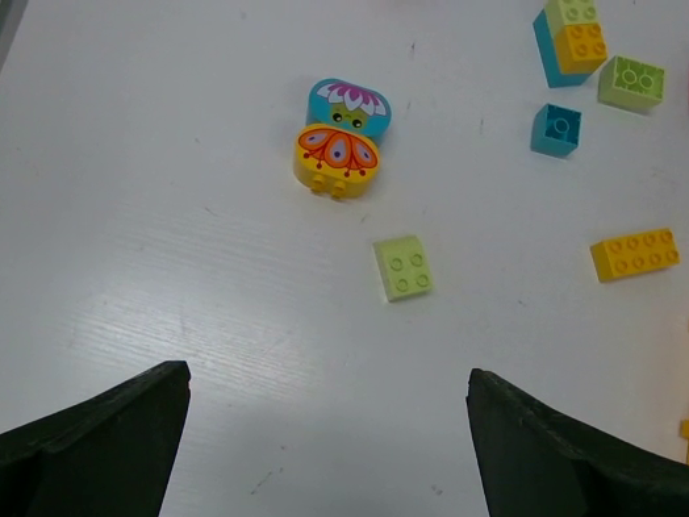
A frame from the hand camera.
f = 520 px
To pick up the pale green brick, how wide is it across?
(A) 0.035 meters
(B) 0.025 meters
(A) 0.035 meters
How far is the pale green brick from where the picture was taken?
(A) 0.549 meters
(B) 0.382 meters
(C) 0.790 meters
(B) 0.382 meters
